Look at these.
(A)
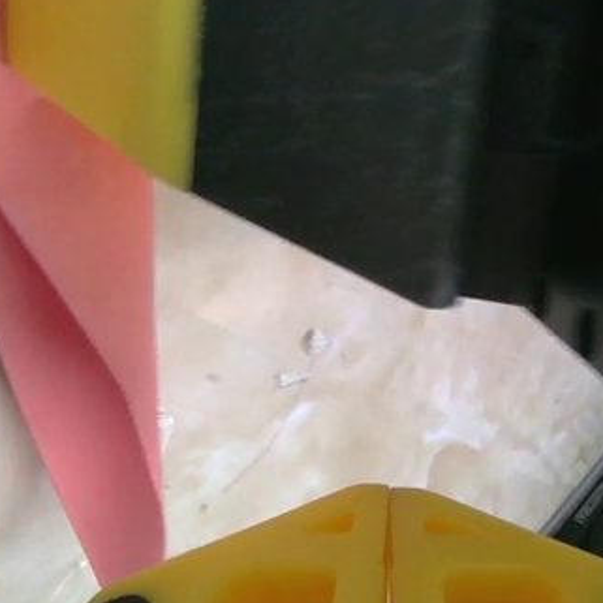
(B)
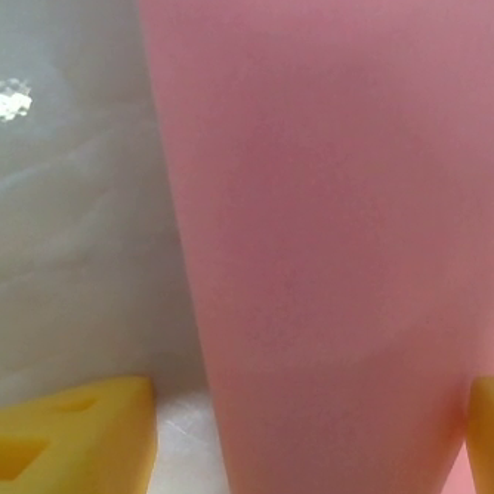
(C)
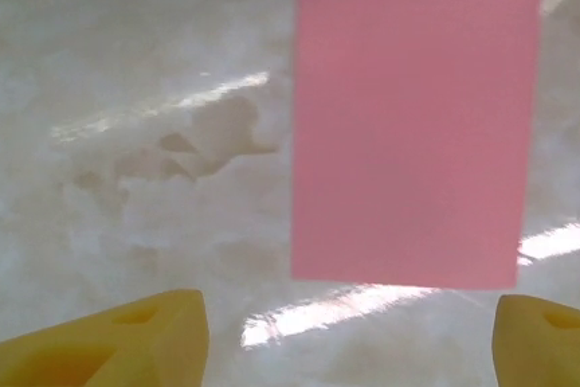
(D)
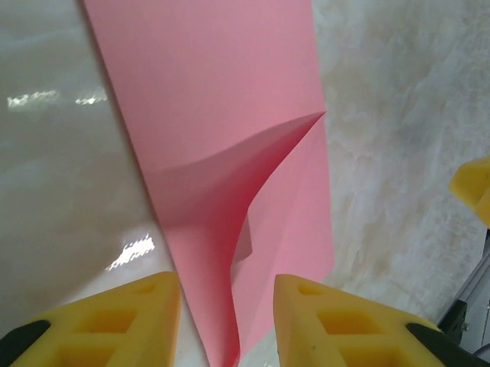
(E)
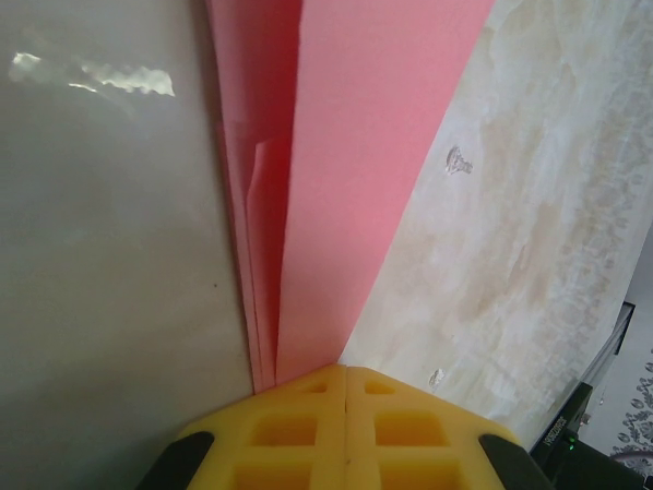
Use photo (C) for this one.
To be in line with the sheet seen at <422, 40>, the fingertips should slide 3 cm right.
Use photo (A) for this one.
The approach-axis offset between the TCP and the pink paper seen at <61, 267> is 3 cm.
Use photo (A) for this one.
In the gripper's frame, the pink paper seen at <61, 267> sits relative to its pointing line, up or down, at 2 cm up.
